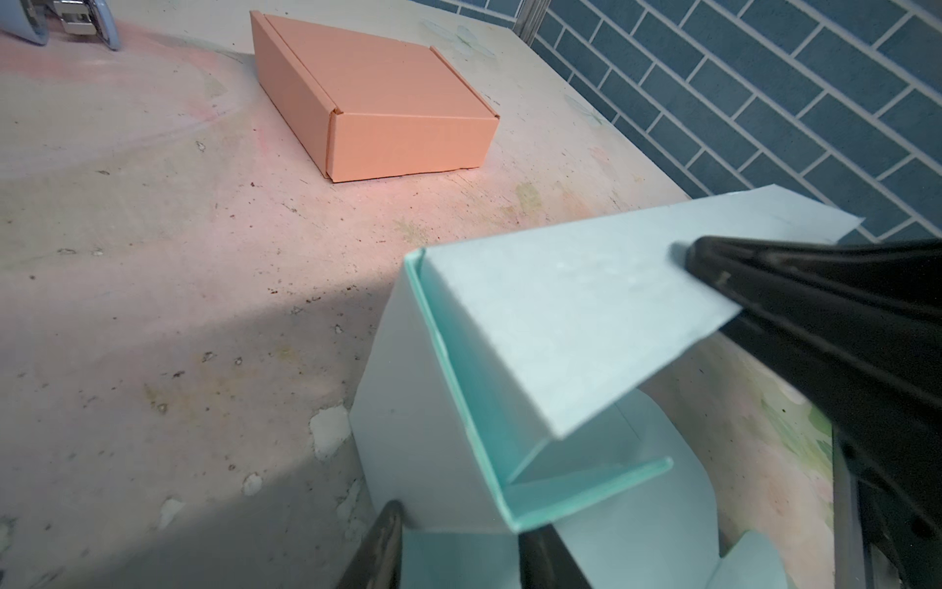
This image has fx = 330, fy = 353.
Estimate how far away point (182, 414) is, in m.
0.124
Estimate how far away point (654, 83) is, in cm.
57.8
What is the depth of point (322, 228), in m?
0.196
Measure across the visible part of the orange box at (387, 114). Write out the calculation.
True span ≈ 17.3 cm
Opposite edges: (265, 89), (493, 136)
Span in pixels = √((493 − 265)² + (136 − 89)²) = 233 px
